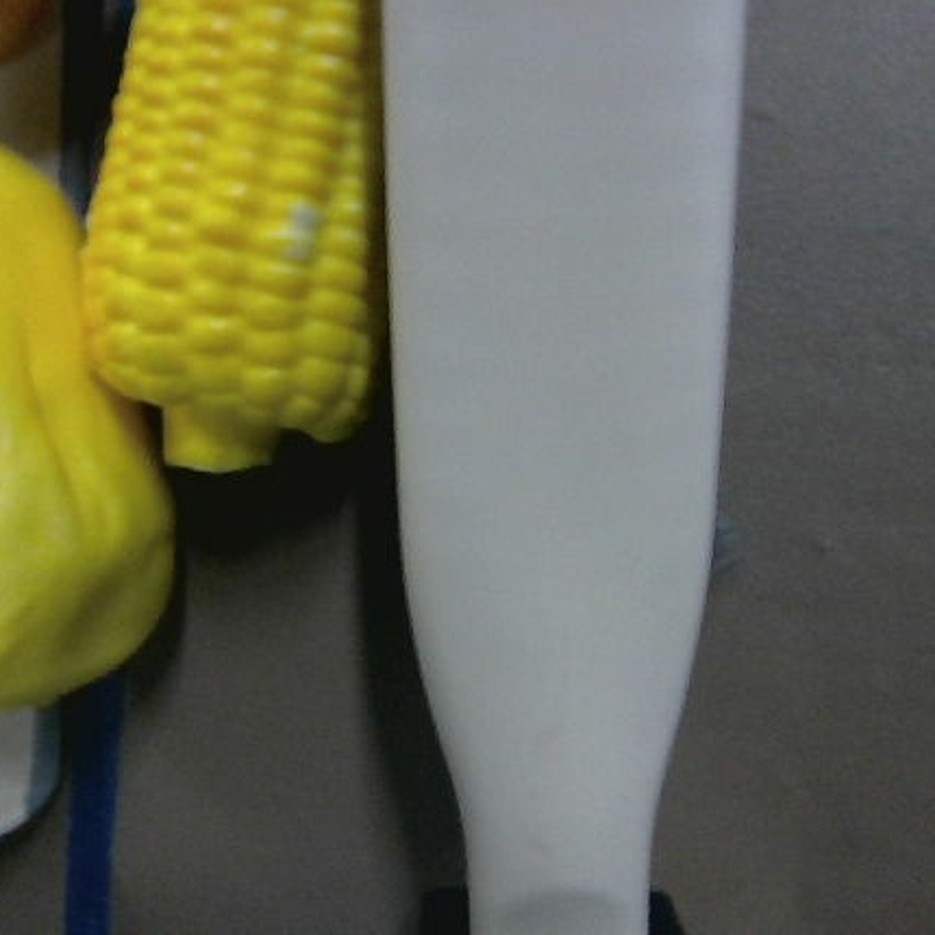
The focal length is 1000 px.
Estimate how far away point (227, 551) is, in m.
0.189
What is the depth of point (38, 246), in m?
0.148
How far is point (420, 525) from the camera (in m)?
0.116
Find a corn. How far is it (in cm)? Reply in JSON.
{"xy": [229, 266], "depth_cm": 13.4}
